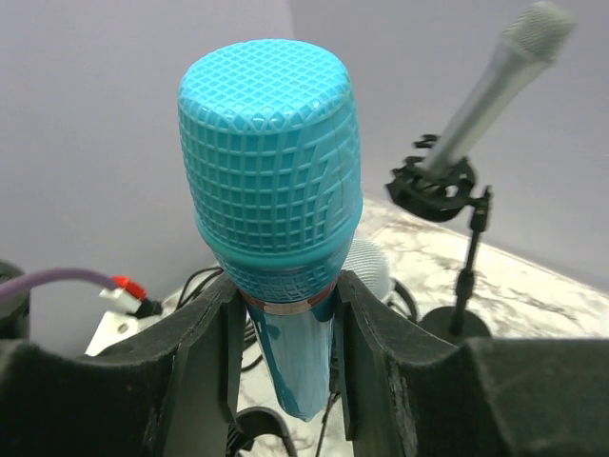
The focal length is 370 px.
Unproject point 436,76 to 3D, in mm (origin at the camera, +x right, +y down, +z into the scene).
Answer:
(215, -256, 619)

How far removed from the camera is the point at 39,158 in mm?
529

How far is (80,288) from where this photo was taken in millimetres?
640

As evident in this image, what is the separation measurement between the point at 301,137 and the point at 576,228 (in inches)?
26.75

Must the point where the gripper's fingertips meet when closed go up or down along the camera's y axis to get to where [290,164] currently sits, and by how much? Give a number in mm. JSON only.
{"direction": "up", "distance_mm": 32}

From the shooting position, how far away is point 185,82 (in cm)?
7.5

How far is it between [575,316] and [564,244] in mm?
120

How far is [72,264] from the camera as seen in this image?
2.013 feet

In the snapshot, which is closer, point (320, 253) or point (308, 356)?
point (320, 253)

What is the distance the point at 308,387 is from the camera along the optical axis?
0.536 ft

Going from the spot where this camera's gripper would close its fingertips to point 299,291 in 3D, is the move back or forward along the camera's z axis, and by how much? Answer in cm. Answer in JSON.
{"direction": "back", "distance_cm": 4.6}

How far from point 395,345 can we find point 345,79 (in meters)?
0.055

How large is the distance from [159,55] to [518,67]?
527 millimetres

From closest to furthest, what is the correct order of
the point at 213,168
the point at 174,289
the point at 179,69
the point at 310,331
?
1. the point at 213,168
2. the point at 310,331
3. the point at 179,69
4. the point at 174,289

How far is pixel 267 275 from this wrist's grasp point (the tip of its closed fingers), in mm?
57

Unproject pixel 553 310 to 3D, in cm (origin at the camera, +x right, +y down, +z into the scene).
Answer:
(39.3, 12.8, 59.0)

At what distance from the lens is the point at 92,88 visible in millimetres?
547

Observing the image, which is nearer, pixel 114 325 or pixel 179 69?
pixel 114 325

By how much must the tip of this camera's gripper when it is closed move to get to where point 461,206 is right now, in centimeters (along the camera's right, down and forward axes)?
(17.2, -4.6, 24.9)

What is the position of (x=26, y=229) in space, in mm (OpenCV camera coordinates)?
(-417, -1, 548)

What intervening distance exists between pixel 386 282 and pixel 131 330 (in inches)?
6.43

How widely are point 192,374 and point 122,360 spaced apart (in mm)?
16

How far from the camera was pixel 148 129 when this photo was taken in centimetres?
62.8

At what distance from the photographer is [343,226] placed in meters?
0.090

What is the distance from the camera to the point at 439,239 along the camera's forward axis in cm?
74.9

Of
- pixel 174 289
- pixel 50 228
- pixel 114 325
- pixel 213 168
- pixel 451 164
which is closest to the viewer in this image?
pixel 213 168

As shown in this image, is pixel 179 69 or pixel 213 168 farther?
pixel 179 69
